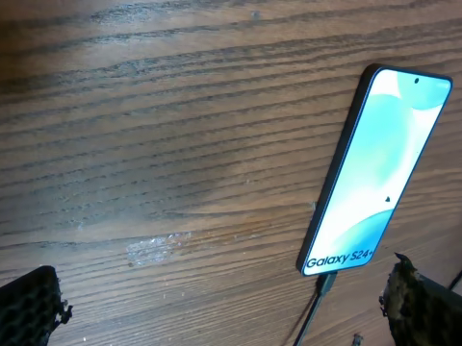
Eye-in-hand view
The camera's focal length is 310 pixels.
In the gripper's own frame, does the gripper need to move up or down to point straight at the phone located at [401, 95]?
up
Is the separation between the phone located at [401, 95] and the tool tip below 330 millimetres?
yes
